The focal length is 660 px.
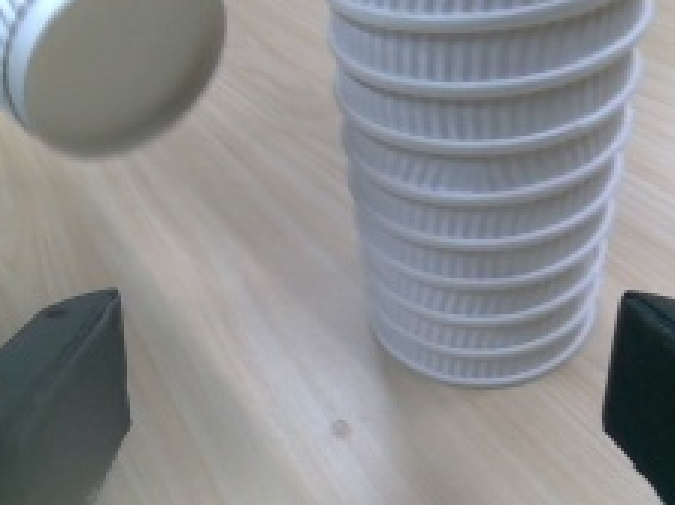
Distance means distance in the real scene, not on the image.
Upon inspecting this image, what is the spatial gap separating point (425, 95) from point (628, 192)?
0.161m

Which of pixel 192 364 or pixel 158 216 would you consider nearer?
pixel 192 364

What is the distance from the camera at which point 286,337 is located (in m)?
0.243

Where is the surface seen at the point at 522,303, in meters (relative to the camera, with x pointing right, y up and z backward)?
(0.053, -0.015, -0.191)

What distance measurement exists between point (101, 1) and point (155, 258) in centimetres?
16.2

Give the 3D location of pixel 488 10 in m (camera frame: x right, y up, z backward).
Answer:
(0.030, 0.048, -0.136)

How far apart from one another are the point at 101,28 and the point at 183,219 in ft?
0.551

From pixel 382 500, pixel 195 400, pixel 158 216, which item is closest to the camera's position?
pixel 382 500

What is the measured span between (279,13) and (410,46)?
1.152 feet

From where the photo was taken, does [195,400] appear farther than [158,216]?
No

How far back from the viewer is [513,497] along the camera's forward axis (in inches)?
7.30

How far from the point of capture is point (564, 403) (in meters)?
0.206

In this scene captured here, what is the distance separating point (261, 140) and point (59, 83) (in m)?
0.205

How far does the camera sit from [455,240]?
0.575 ft

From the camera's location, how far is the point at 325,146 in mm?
336

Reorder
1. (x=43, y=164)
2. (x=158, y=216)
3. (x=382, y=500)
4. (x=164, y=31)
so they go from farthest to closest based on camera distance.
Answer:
(x=43, y=164)
(x=158, y=216)
(x=382, y=500)
(x=164, y=31)

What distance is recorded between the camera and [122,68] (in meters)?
0.154

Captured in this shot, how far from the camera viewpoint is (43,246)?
309mm

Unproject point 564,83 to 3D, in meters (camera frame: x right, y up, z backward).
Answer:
(0.049, 0.037, -0.147)

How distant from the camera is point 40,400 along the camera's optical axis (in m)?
0.069

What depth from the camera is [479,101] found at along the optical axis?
15.0 centimetres

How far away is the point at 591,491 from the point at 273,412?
0.100 m
